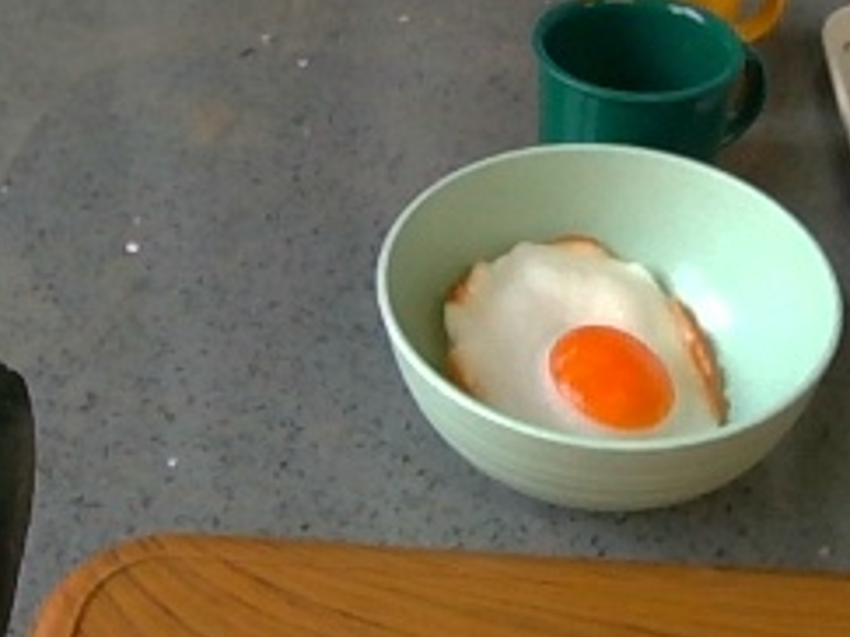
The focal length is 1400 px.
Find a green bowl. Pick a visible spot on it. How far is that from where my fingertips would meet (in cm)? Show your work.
Where the fingertips would meet: at (578, 416), depth: about 10.2 cm
Green bowl: at (725, 250), depth: about 44.2 cm
Ahead = object depth - fingertip depth = 44.2 - 10.2 = 34.0 cm
Right of the fingertips: about 7.7 cm
Down from the fingertips: about 1.9 cm
Total distance = sqrt(ahead^2 + right^2 + down^2) = sqrt(34.0^2 + 7.7^2 + 1.9^2) = 34.9 cm
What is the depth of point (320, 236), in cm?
50.3
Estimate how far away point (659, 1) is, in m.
0.52
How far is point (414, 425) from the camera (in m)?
0.42
